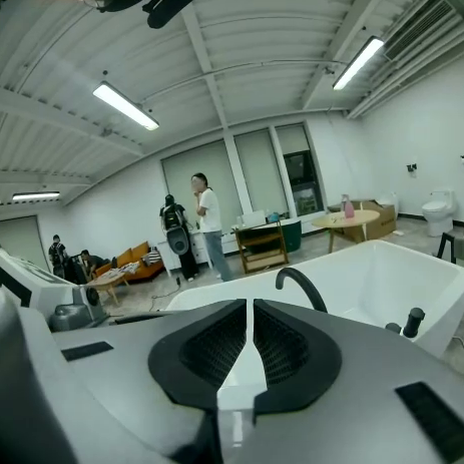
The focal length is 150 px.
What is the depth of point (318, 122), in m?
2.824
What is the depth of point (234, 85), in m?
1.800
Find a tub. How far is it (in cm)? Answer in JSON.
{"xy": [372, 283], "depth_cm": 83.0}
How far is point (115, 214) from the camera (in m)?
2.929
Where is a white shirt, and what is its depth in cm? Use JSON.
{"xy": [209, 222], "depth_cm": 181.3}
